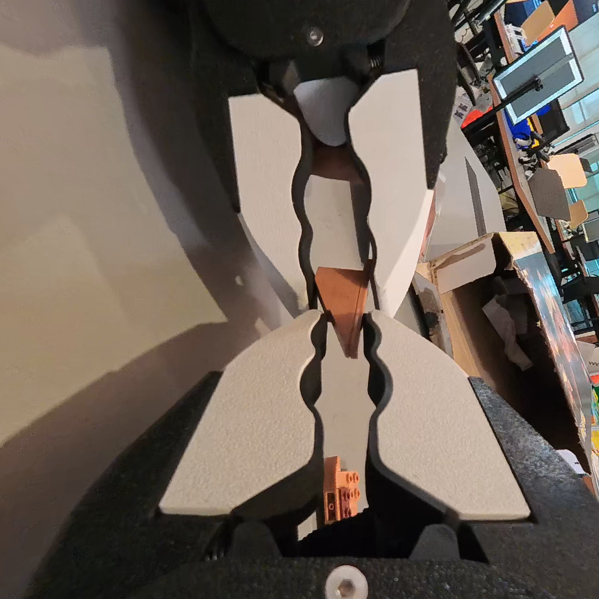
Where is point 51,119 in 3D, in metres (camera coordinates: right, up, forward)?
(-0.094, 0.068, 0.167)

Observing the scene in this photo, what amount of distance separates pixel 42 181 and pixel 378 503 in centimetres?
16.2

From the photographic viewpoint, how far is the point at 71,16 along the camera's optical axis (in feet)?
0.632

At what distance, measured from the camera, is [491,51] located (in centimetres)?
290.8

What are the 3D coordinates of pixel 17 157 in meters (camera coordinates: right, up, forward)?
(-0.098, 0.049, 0.152)

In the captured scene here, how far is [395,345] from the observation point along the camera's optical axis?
10.3cm

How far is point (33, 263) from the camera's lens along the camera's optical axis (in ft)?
0.463

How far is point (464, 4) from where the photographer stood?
1848 millimetres

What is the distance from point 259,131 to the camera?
0.146 m

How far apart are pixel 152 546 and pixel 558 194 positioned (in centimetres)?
304.3

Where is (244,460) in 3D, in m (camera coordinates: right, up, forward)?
(-0.010, -0.033, 0.071)

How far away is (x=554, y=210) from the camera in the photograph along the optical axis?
234.1 cm

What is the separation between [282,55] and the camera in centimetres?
13.9

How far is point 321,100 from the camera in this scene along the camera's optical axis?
16.4 centimetres

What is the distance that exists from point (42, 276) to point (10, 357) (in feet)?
0.100
